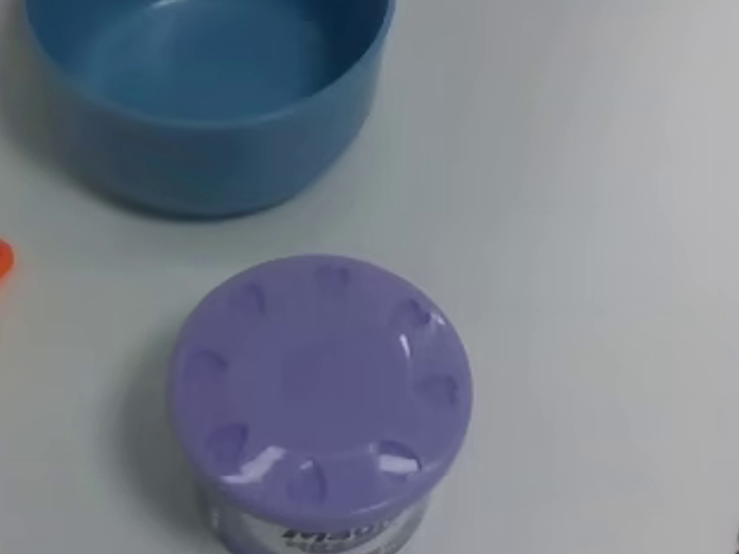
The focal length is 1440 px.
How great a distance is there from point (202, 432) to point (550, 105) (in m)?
0.202

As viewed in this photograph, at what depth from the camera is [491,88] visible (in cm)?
49.6

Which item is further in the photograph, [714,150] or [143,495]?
[714,150]

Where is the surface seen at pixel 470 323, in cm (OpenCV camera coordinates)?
(3.0, 1.4, 44.1)

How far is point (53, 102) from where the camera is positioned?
0.437 m

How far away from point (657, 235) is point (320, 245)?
0.106 m

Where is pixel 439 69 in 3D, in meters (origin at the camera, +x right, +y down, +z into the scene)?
(0.024, -0.071, 0.500)

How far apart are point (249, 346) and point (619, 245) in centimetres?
15.1

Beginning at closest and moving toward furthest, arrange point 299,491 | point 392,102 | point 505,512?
1. point 299,491
2. point 505,512
3. point 392,102

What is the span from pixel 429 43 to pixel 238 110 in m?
0.078

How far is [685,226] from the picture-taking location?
471mm

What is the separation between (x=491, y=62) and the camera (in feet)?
1.652

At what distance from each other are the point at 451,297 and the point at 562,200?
0.054 m

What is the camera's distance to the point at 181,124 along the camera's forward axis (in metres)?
0.406

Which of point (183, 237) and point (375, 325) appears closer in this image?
point (375, 325)

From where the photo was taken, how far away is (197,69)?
48.0 centimetres

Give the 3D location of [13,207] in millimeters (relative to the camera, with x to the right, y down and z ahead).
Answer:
(-113, -22, 450)

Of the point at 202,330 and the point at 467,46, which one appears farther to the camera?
the point at 467,46

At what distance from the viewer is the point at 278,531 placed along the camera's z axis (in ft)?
1.173

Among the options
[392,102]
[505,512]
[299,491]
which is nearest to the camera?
[299,491]

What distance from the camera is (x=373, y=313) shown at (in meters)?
0.371

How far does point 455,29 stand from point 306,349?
187 mm

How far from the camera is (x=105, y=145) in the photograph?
43.2cm
